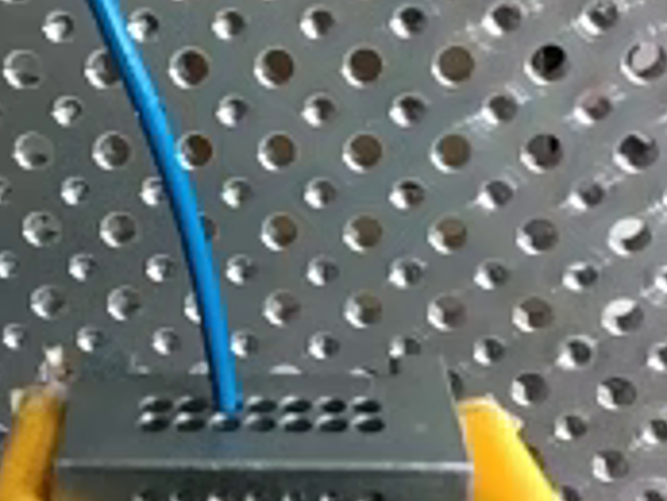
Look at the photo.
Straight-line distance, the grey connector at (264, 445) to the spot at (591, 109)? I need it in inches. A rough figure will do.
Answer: 7
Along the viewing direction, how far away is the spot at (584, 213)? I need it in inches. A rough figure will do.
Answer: 11
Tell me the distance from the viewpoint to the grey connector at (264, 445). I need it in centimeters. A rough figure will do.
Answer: 11
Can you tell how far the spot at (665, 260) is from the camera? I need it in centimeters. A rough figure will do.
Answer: 27
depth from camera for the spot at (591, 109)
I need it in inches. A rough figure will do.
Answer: 10
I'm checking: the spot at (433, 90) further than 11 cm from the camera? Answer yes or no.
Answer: Yes
